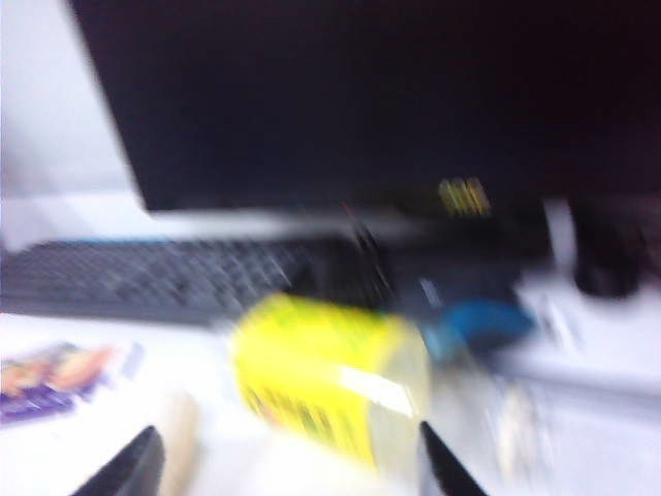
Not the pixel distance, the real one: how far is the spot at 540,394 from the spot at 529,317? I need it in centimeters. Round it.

5cm

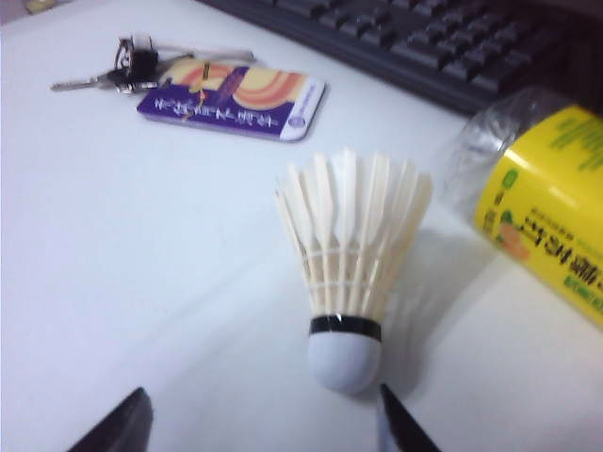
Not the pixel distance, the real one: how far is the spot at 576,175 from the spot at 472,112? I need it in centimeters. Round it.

11cm

